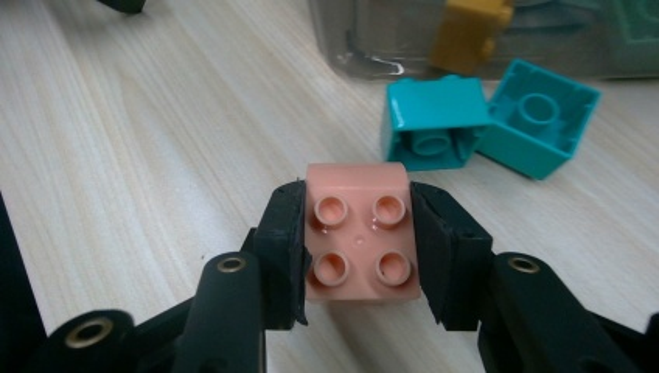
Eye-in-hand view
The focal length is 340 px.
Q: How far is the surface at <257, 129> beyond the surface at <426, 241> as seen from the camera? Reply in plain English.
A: Along the depth axis, the surface at <257, 129> lies beyond the surface at <426, 241> by 7.2cm.
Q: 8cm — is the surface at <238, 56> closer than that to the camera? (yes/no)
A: No.
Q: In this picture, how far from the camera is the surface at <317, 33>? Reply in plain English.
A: The surface at <317, 33> sits 17.1cm from the camera.
